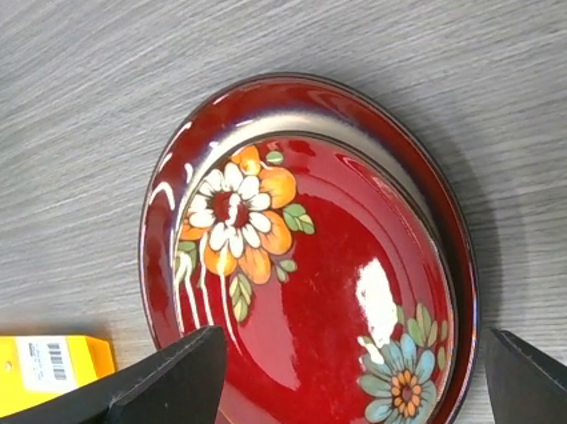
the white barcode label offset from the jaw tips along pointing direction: 0.115 m.
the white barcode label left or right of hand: Left.
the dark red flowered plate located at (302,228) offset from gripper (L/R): Left by 0.025 m.
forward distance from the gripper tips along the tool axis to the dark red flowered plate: 0.089 m.
